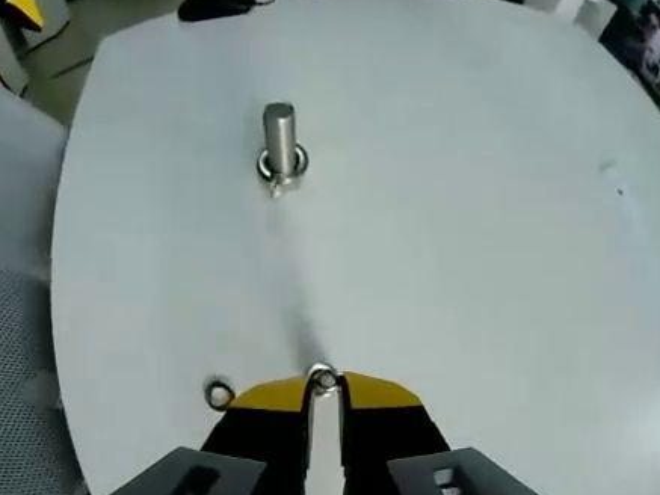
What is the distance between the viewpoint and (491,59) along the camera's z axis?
0.34 m

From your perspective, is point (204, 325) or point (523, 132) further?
point (523, 132)

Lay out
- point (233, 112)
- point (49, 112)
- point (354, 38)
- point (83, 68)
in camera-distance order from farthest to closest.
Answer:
point (83, 68) > point (49, 112) > point (354, 38) > point (233, 112)

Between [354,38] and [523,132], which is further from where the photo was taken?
[354,38]

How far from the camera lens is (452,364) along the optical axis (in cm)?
18.9

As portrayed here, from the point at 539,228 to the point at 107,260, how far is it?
13.85 inches

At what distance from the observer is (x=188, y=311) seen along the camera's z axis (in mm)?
188

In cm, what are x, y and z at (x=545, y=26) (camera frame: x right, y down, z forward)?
(50.4, -49.0, 46.6)

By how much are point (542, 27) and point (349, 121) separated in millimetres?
616

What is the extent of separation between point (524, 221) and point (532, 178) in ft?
0.18

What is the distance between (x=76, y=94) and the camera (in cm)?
140.6

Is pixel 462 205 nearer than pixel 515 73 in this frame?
Yes

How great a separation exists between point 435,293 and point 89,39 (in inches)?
121.68

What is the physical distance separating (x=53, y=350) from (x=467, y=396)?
0.30 metres

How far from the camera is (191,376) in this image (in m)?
0.17

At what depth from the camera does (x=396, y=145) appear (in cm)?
25.6

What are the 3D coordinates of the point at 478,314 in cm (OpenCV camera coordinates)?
(10.4, 4.7, 20.3)

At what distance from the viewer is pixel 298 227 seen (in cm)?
21.8

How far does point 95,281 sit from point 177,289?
0.07m

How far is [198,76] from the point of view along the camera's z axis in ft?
0.92

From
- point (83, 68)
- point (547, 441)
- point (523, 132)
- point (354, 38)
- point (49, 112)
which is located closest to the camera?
point (547, 441)

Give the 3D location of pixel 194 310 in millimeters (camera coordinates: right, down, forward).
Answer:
(-87, 41, 189)

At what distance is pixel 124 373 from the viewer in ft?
0.55
